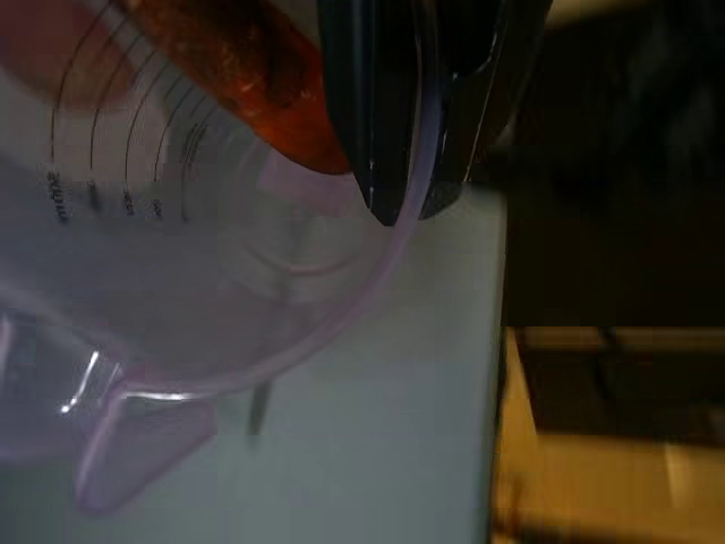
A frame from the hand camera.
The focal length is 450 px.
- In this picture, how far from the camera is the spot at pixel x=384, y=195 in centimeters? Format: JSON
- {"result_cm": 7.9}
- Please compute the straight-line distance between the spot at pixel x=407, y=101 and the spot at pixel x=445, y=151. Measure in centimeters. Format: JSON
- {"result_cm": 1.1}
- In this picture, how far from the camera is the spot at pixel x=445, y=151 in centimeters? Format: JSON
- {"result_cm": 7.4}
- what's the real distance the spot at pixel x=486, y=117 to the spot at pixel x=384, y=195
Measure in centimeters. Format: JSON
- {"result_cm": 2.1}
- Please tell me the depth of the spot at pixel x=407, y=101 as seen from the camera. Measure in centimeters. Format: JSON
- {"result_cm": 6.9}
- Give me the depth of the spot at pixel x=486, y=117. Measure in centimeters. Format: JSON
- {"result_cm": 6.8}
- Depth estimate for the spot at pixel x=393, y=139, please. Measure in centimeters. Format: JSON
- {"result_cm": 7.3}
